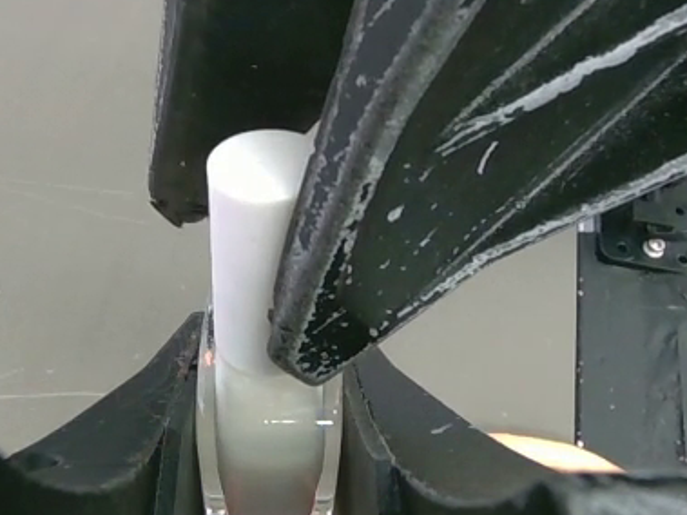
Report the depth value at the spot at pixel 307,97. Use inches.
Somewhere near 4 inches.
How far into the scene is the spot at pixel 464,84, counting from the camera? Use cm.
It's 7 centimetres away.
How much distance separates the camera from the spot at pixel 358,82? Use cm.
Looks like 7 centimetres.
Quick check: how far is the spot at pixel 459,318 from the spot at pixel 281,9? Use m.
Close to 0.39 metres.
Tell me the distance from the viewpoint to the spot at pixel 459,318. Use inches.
18 inches from the camera.
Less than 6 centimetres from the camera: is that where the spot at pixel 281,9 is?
No
